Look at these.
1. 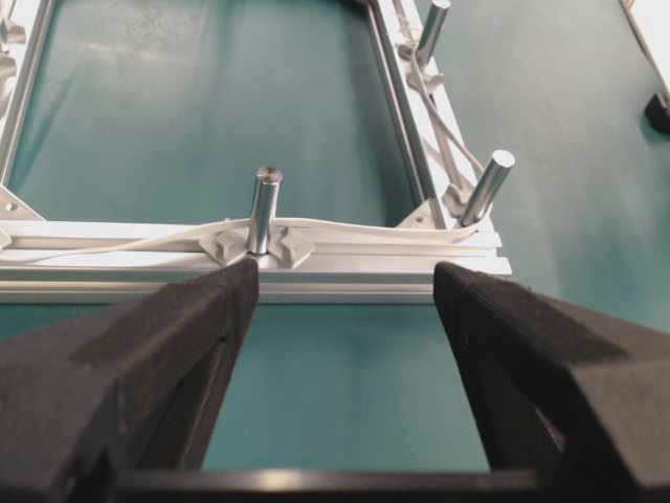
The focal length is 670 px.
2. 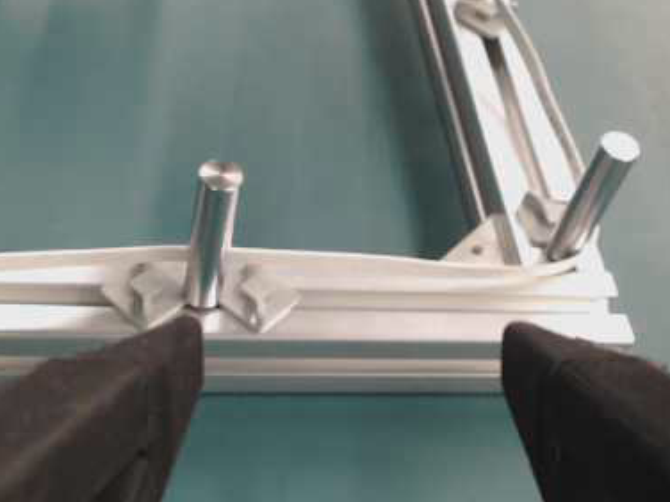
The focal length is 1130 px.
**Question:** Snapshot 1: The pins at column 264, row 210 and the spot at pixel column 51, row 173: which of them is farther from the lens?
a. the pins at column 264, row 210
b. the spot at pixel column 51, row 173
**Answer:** b

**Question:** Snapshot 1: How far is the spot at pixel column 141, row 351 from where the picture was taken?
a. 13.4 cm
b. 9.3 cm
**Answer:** b

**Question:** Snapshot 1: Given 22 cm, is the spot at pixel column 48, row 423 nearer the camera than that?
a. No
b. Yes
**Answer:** b

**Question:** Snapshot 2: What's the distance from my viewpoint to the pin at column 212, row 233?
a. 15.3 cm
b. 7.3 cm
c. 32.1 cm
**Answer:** c

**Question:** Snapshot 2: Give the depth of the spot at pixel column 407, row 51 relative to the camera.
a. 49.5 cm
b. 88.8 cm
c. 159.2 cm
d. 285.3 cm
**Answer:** a

